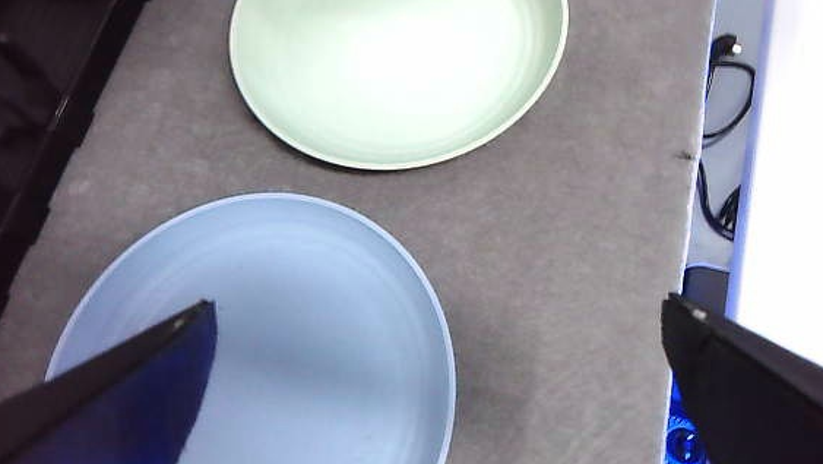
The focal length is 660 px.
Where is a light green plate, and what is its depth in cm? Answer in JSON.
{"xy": [395, 41], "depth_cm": 41.5}
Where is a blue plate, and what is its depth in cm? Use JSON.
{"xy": [320, 433], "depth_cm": 32.1}
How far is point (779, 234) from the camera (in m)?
0.348
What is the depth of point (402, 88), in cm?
40.1
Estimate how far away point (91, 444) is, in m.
0.084
